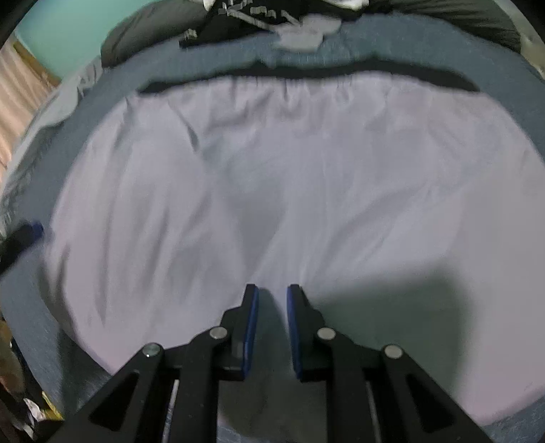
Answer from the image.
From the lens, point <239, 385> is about 100 millimeters away.
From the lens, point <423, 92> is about 140 millimeters away.
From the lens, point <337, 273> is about 111 millimeters away.
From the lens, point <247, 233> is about 129 millimeters away.
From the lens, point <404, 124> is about 132 millimeters away.
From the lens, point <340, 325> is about 101 millimeters away.
